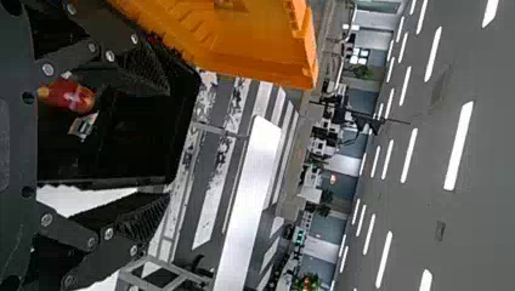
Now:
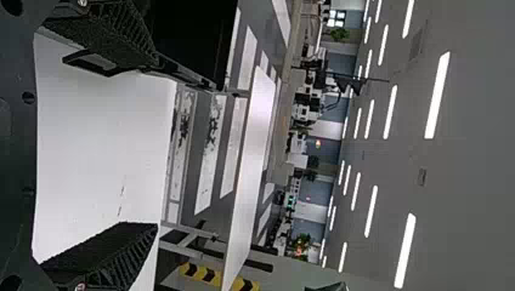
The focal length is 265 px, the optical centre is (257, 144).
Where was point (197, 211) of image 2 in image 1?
[195, 245]
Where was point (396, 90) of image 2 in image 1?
[416, 133]
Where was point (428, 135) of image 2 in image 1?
[447, 185]
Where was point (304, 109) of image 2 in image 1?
[320, 143]
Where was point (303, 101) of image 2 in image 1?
[320, 135]
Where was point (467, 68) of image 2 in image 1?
[491, 120]
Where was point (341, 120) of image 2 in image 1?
[360, 156]
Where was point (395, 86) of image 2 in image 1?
[415, 129]
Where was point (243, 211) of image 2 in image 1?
[232, 262]
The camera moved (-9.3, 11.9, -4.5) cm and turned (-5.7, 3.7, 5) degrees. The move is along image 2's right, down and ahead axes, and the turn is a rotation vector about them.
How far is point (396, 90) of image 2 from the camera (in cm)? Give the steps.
Same point in image 1: (416, 133)
Lens distortion: small
With the camera's turn undone = (416, 133) rotated by (5.7, -3.7, -5) degrees = (393, 94)
Shift in y = 94 - 90 = 4 px, too small to triangulate
Depth by eye ≈ 607.4 cm
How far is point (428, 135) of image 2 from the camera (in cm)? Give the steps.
Same point in image 1: (447, 185)
Lens distortion: small
With the camera's turn undone = (447, 185) rotated by (5.7, -3.7, -5) degrees = (423, 142)
Shift in y = 142 - 135 = 7 px, too small to triangulate
Depth by eye ≈ 388.7 cm
